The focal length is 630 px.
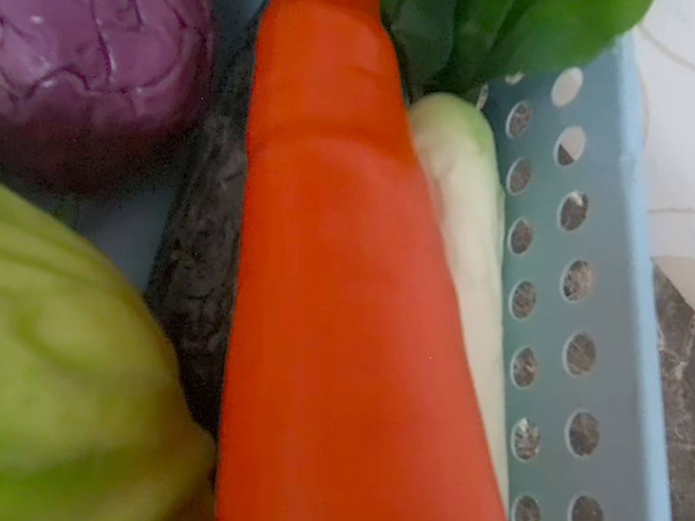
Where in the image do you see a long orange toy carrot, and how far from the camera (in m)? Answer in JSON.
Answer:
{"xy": [340, 369], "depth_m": 0.077}

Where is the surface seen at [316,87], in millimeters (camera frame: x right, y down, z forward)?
(-4, -26, 105)

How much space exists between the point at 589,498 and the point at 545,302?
0.039 metres

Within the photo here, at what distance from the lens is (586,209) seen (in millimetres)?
131

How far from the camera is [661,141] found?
0.806 ft

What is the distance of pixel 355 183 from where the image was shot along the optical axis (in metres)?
0.093

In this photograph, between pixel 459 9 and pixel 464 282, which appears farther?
pixel 459 9

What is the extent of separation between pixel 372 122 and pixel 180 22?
0.168 feet

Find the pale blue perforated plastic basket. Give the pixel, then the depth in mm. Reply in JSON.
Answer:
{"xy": [584, 280], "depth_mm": 128}

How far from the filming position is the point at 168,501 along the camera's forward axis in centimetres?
7.2

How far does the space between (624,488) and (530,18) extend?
97 millimetres

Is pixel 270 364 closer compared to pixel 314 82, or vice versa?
pixel 270 364

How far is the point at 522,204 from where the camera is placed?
0.477 ft

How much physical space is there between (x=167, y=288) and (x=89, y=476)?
0.067 m

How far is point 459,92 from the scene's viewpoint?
0.154 meters

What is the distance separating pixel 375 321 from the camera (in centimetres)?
8.1

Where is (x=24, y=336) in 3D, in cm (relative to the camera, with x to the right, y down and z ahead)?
(-3.1, 0.7, 6.3)

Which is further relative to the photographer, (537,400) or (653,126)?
(653,126)

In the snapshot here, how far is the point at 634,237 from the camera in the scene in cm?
12.1
